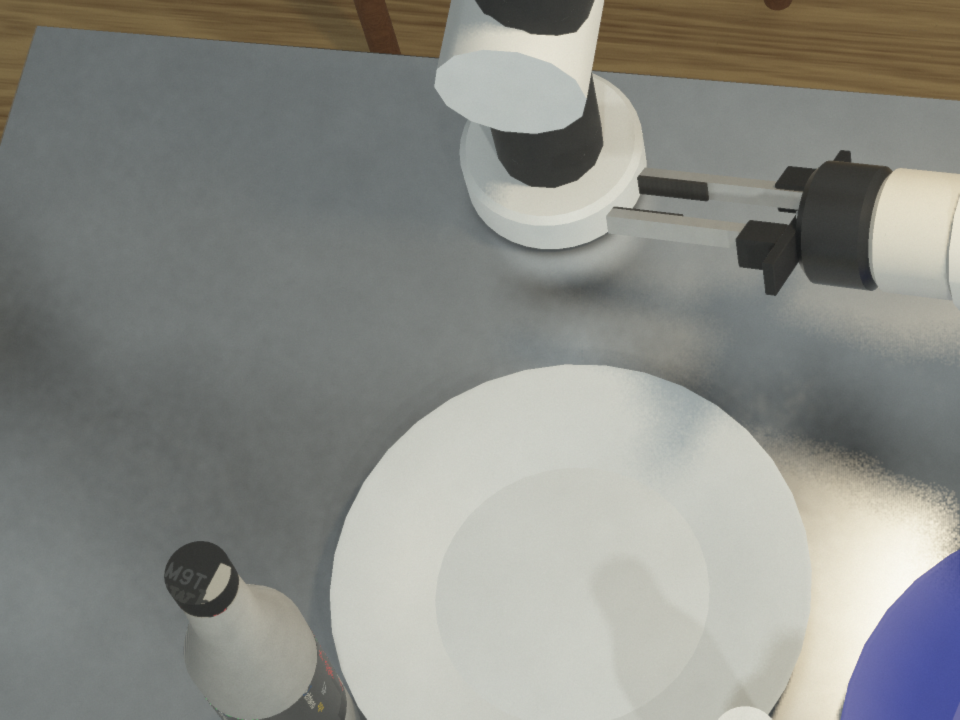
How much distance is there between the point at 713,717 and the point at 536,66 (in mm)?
340

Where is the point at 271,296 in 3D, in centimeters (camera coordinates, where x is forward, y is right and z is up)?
(139.3, -11.9, 3.6)

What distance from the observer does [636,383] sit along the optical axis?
4.310 feet

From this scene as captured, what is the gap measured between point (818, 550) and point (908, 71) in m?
1.112

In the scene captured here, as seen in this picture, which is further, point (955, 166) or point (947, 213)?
point (955, 166)

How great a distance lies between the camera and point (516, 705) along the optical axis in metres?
1.260

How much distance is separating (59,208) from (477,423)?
11.86 inches

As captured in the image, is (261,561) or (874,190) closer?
(874,190)

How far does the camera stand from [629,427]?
131.2cm

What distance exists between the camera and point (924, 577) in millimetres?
1242

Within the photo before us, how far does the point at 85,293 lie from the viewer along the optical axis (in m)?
1.412

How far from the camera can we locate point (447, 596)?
4.240 ft

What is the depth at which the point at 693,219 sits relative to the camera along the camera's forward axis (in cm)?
121.8

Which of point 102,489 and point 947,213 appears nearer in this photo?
point 947,213

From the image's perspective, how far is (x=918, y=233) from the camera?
115.2 cm

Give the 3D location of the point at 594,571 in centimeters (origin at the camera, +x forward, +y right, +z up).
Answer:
(128.7, 6.1, -11.2)

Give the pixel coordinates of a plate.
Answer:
[571,558]

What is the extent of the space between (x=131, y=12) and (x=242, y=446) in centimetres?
119.7
